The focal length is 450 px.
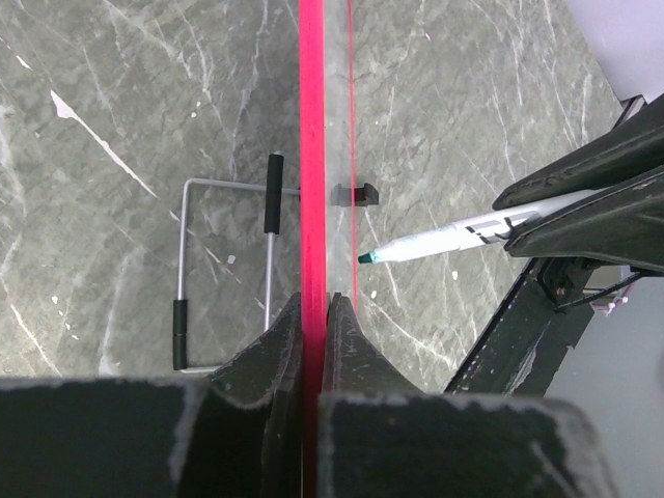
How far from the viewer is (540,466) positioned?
3.0 cm

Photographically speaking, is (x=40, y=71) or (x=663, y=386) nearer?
(x=40, y=71)

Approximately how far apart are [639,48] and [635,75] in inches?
1.69

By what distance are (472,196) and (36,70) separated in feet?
1.372

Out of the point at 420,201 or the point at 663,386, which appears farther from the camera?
the point at 663,386

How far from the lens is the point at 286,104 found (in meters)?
0.406

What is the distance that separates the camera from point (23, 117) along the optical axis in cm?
31.3

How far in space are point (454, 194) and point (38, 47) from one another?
1.292 ft

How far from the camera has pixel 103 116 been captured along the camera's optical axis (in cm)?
33.6

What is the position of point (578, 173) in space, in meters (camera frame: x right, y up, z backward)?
(0.077, 0.024, -0.138)

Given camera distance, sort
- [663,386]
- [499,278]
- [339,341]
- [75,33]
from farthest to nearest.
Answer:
[663,386] → [499,278] → [75,33] → [339,341]

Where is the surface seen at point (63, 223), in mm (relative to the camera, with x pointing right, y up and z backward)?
(-190, 18, -320)

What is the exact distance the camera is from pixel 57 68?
1.065 ft

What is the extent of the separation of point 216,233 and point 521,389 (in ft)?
1.275

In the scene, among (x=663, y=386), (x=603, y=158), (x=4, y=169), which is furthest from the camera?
(x=663, y=386)

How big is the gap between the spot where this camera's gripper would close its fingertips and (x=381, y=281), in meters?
0.296

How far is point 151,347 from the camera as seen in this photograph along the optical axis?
0.340m

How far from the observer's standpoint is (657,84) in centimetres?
66.3

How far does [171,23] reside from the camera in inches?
14.32

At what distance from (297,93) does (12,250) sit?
0.841 feet

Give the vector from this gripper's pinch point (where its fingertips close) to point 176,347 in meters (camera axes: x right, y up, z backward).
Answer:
(-0.116, -0.057, -0.194)

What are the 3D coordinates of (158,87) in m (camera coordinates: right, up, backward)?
(-0.137, 0.127, -0.356)

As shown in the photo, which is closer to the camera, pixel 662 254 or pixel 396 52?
pixel 662 254

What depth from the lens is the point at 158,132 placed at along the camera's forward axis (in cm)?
35.3

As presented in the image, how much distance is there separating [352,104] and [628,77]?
20.34 inches

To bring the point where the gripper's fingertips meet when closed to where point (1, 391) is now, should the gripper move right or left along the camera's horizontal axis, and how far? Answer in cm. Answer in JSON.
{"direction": "left", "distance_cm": 2.3}

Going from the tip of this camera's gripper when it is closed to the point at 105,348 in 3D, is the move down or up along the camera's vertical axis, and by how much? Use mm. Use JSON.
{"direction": "down", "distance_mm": 53}
